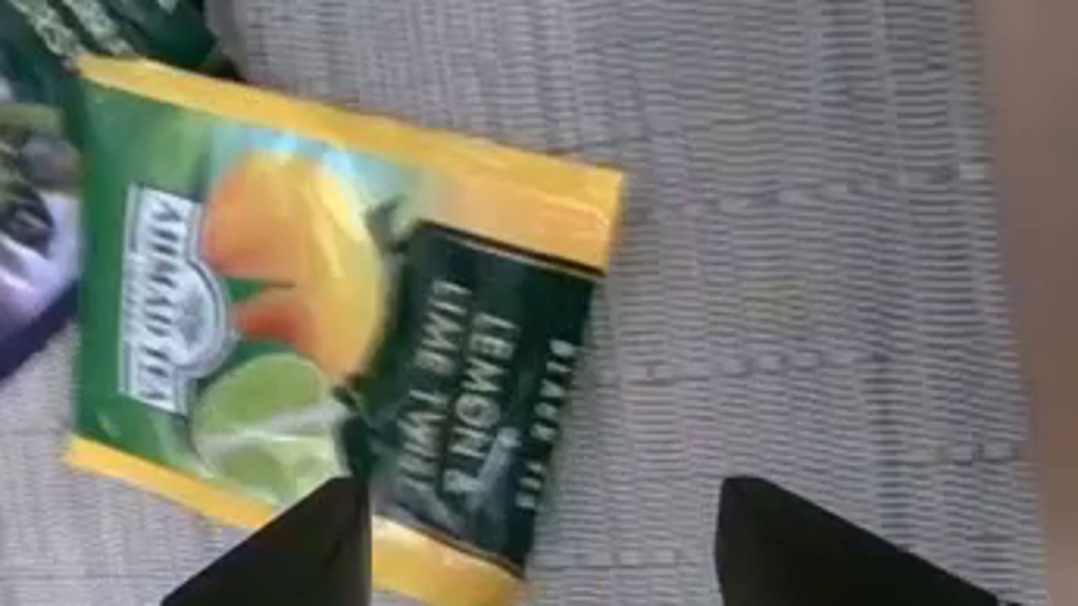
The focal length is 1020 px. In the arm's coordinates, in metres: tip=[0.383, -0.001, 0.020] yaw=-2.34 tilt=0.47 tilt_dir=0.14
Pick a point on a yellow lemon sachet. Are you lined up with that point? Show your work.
Yellow lemon sachet: pixel (339, 373)
Where the gripper would land: (607, 480)
Gap right in the image ≈ -0.034 m
Gap up in the image ≈ 0.013 m
Image right, in the arm's axes = (cos(yaw), sin(yaw)) = (cos(-2.34), sin(-2.34)) = (-0.696, -0.718)
Image up, in the arm's axes = (-sin(yaw), cos(yaw)) = (0.718, -0.696)
Move = gap right · image right + gap up · image up = -0.034 · (-0.696, -0.718) + 0.013 · (0.718, -0.696) = (0.033, 0.015) m
New position = tip + move = (0.383, -0.001) + (0.033, 0.015) = (0.416, 0.014) m
Distance to move = √(0.033² + 0.015²) = 0.036 m
Lined up (within 0.02 m)? 0.036 ≥ 0.02, so no
